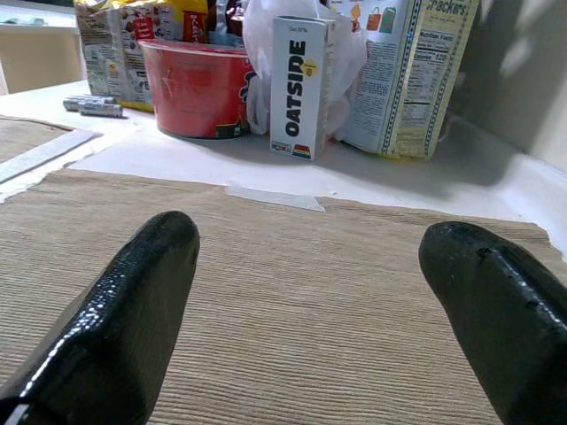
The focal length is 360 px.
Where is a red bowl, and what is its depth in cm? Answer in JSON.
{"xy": [199, 81], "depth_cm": 32.5}
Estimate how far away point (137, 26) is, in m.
0.397
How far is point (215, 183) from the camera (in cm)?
26.1
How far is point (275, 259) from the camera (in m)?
0.179
